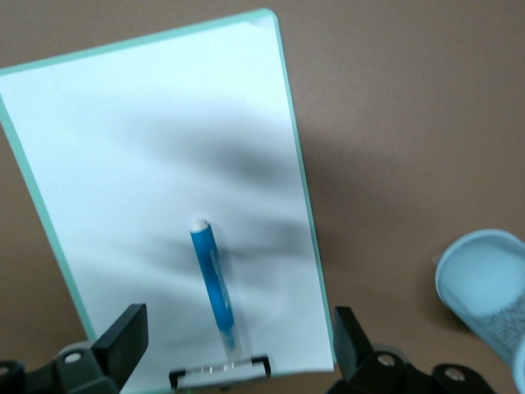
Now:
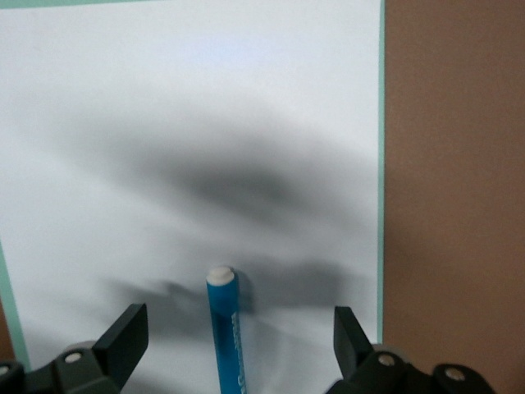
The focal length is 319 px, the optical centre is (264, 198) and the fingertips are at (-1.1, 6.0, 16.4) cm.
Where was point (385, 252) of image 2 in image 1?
[312, 198]
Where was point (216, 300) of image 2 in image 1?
[198, 244]
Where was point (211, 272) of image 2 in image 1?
[191, 224]
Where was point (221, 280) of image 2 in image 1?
[199, 228]
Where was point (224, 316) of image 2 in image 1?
[206, 256]
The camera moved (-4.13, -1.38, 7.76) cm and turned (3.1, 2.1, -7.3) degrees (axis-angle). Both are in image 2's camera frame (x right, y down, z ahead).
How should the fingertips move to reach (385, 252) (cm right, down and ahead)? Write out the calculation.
Match in image 1: (312, 198)
Lens distortion: small
With the camera's turn undone = (312, 198) rotated by (-3.1, -2.1, 7.3) degrees = (299, 221)
Shift in x = 299 − 385 = -86 px
Pixels from centre = 299 − 264 = 35 px
Depth = (focal length × move right − pixels from centre × move ahead) / shift = (319 × (-4.13) − 35 × 7.76) / (-86) = (-1317.47 − 271.6) / (-86) = -1589.07 / (-86) = 18.5 cm
Right of the camera = (x − centre x) × depth / focal length = (385 − 264) × 18.5 / 319 = 7.0 cm
Down from the camera = (y − centre y) × depth / focal length = (252 − 198) × 18.5 / 319 = 3.1 cm
Offset = (right, down, depth) − fingertips = (7.0, 3.1, 18.5) − (-1.1, 6.0, 16.4) = (8.1, -2.9, 2.1) cm
Between the fingers? no
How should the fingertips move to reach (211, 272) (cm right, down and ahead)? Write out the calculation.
Match in image 1: (191, 224)
Lens distortion: small
With the camera's turn undone = (191, 224) rotated by (-3.1, -2.1, 7.3) degrees = (174, 231)
Shift in y = 231 − 272 = -41 px
Pixels from centre = 231 − 198 = 33 px
Depth = (focal length × move down − pixels from centre × move ahead) / shift = (319 × (-1.38) − 33 × 7.76) / (-41) = (-440.22 − 256.08) / (-41) = -696.3 / (-41) = 17.0 cm
Right of the camera = (x − centre x) × depth / focal length = (211 − 264) × 17.0 / 319 = -2.8 cm
Down from the camera = (y − centre y) × depth / focal length = (272 − 198) × 17.0 / 319 = 3.9 cm
Offset = (right, down, depth) − fingertips = (-2.8, 3.9, 17.0) − (-1.1, 6.0, 16.4) = (-1.7, -2.1, 0.6) cm
Between the fingers? no
